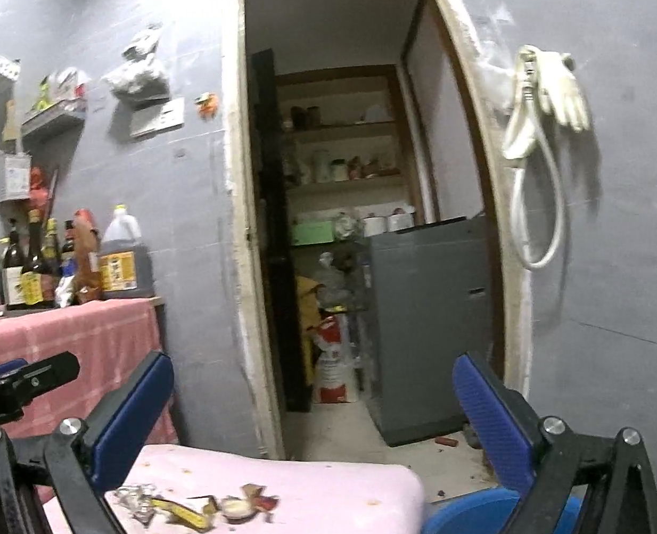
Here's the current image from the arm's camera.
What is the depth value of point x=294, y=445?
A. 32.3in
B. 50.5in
B
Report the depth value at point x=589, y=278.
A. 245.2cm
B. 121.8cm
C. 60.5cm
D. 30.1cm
C
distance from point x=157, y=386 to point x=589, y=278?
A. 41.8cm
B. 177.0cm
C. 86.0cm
C
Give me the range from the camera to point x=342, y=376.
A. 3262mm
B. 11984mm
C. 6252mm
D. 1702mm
D
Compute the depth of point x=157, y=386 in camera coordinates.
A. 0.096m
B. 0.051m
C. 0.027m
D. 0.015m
A
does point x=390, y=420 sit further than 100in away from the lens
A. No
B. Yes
A
